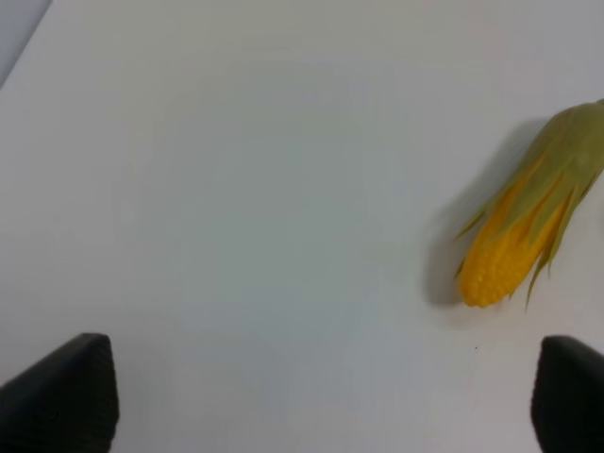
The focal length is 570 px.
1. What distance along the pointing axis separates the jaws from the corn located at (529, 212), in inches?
approximately 9.1 in
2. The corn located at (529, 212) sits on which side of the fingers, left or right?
right
